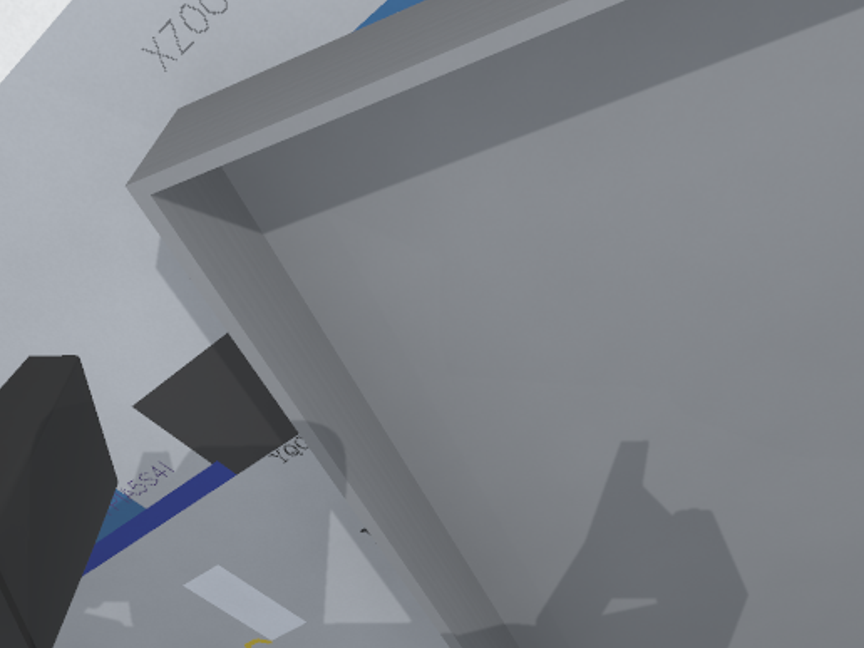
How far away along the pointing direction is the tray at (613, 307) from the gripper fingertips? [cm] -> 6.4 centimeters in the pointing direction.
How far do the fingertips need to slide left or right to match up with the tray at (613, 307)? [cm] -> Estimate: 3.0 centimeters right.
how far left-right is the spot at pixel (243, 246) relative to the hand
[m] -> Close to 0.039 meters left.
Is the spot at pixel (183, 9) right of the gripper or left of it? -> Hmm, left.
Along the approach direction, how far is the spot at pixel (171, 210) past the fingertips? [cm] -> Around 4.4 centimeters to go.
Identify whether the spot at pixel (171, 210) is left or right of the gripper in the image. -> From what I can see, left.
